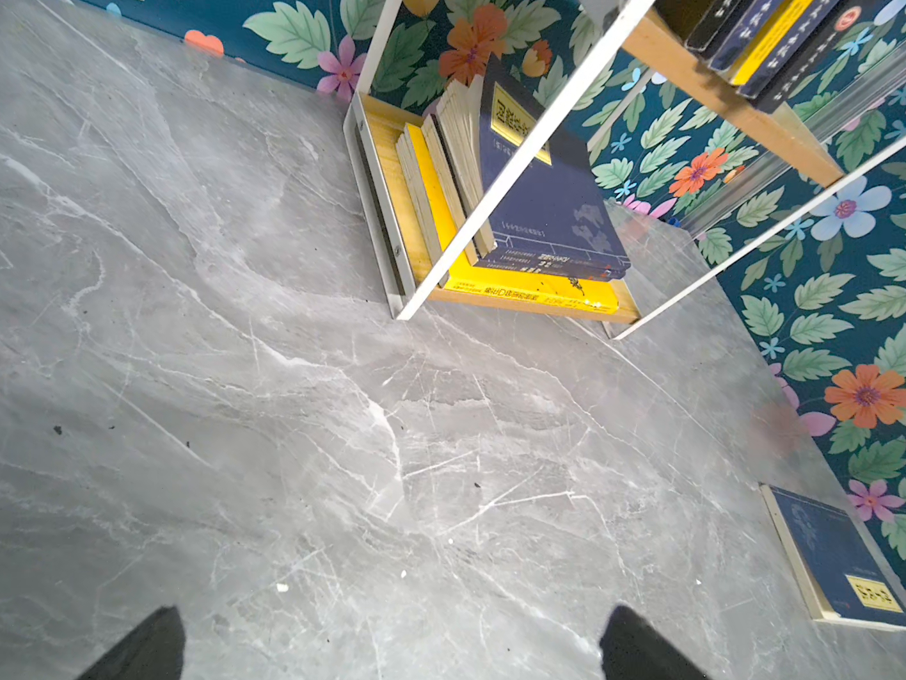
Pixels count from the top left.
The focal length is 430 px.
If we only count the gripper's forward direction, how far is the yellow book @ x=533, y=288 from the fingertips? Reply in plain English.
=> About 28.7cm.
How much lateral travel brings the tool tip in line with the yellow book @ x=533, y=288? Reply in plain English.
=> 11.8cm right, approximately.
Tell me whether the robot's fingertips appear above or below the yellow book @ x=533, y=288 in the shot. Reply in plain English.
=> The robot's fingertips appear below the yellow book @ x=533, y=288 in the shot.
